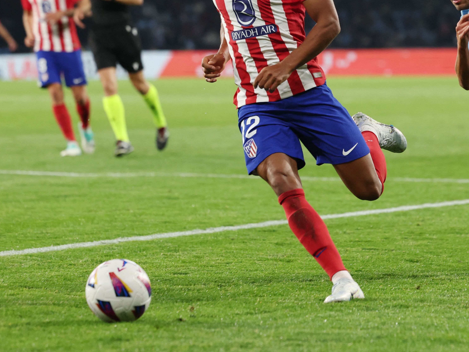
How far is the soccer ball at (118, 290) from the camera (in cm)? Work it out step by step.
Endpoints: (85, 291), (151, 290)
Actual size ≈ 25.2 cm
Apparent size = √((151 − 85)² + (291 − 290)²) = 66 px
Focal length ≈ 1800 px
Distance = focal length × actual size / apparent size = 1800 × 25.2 / 66 = 687.3 cm
